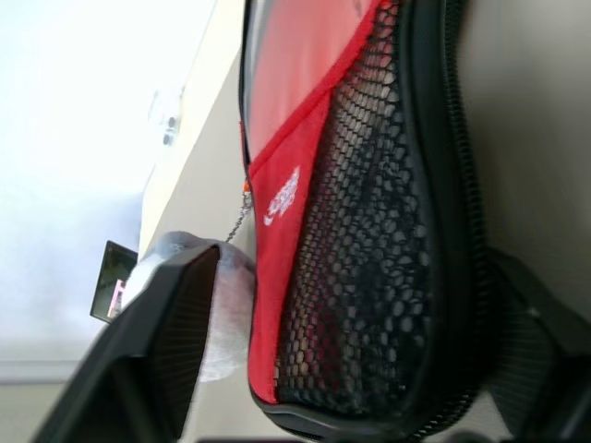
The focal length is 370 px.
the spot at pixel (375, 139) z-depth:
0.10 m.
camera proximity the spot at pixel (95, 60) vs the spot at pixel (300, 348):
The spot at pixel (300, 348).
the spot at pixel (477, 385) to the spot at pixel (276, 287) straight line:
0.08 m.
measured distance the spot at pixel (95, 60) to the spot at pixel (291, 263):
0.64 m.
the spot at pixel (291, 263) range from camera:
0.14 m.
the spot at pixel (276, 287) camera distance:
0.14 m.
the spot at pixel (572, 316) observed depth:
0.07 m.
